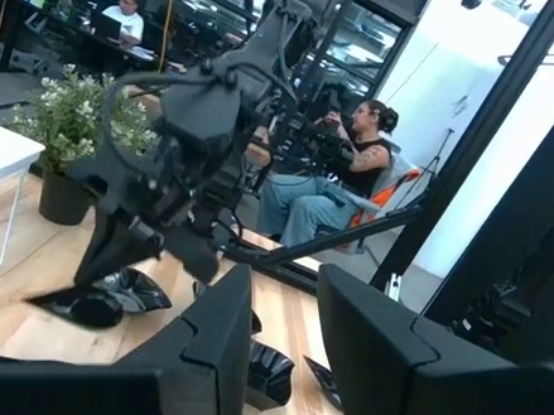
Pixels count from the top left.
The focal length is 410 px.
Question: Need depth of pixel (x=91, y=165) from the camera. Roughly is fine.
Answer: About 14 in

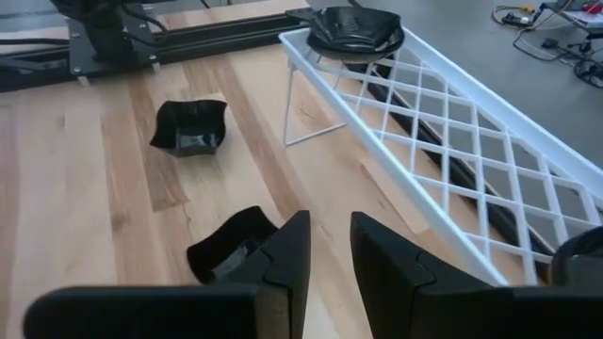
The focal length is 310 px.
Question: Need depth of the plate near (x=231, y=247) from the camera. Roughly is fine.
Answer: About 12 in

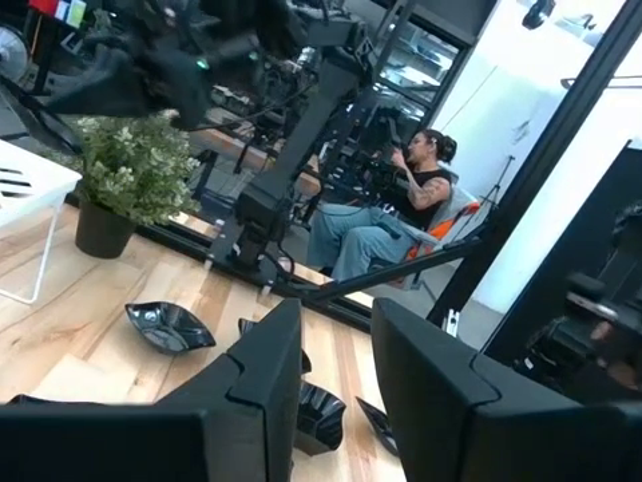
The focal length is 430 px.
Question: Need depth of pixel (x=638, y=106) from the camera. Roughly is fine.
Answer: About 135 in

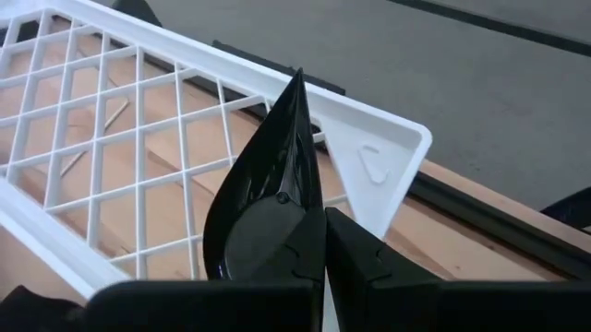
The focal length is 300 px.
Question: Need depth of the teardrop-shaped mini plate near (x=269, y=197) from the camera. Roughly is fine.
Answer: About 5 in

